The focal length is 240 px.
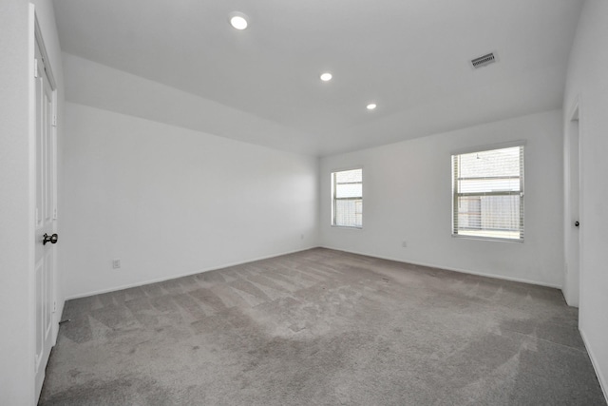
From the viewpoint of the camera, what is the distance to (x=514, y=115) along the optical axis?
3.61 metres

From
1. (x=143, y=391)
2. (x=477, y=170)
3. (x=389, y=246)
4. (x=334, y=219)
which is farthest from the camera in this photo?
(x=334, y=219)

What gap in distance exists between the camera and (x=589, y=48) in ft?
5.83

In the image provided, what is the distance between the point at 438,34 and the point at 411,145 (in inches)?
111

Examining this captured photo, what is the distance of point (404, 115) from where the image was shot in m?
4.03

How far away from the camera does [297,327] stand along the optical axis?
2330 mm

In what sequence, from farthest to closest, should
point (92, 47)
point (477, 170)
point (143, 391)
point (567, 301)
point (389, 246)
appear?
1. point (389, 246)
2. point (477, 170)
3. point (567, 301)
4. point (92, 47)
5. point (143, 391)

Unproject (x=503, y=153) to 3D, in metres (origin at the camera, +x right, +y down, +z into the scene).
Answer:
(3.23, -0.80, 3.81)

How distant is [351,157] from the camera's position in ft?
19.3

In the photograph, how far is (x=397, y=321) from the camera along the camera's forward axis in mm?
2432

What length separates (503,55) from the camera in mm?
2477

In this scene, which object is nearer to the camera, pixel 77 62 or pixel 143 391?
pixel 143 391

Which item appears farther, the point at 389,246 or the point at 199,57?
the point at 389,246

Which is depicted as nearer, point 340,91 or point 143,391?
point 143,391

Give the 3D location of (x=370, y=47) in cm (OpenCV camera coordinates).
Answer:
(67, -155, 235)

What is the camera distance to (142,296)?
3.15 meters

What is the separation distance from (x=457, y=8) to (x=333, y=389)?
2.98 m

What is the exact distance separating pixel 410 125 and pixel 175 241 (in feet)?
15.1

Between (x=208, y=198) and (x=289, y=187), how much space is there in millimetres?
2074

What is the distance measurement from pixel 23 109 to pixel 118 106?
2573 millimetres

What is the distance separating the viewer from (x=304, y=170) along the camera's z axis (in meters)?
6.26

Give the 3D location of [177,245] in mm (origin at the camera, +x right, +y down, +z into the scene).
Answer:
(-2134, 719, 3963)

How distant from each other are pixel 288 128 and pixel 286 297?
10.4 ft
